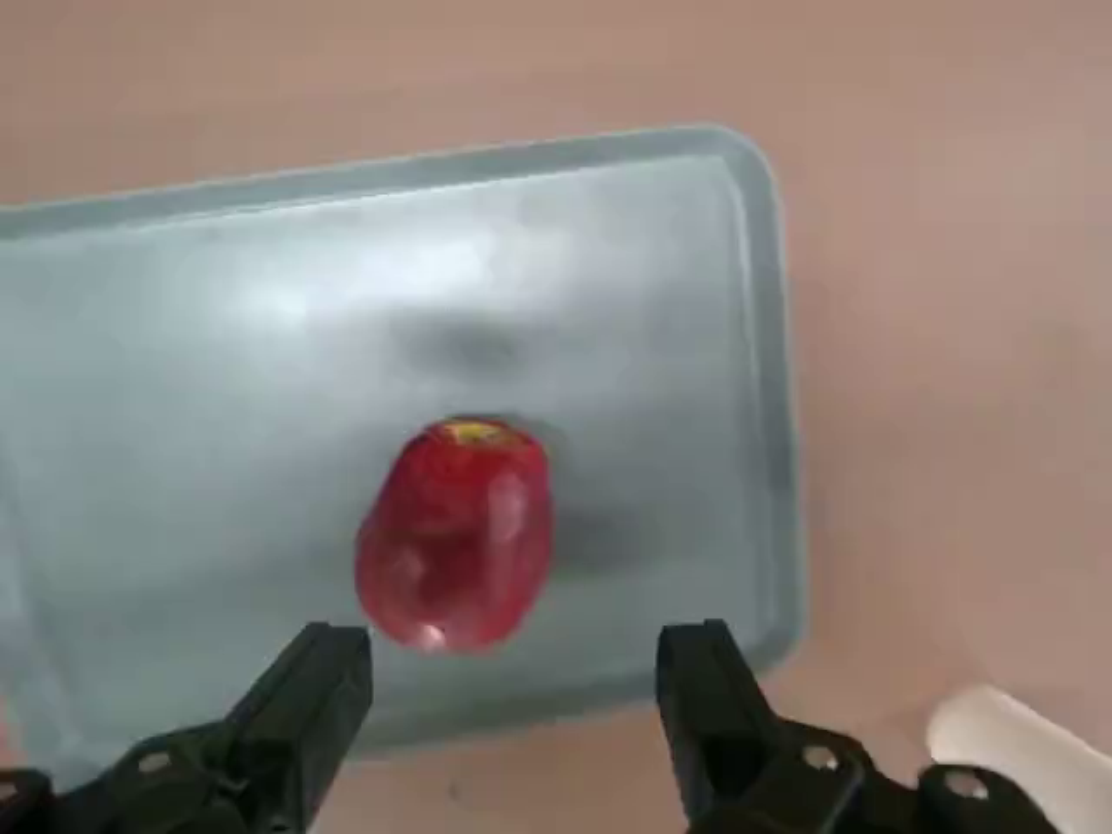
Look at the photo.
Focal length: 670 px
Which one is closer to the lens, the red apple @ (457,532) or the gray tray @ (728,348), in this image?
The red apple.
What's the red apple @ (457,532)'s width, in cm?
7.1 centimetres.
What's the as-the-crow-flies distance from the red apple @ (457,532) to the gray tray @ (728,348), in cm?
14.5 centimetres.
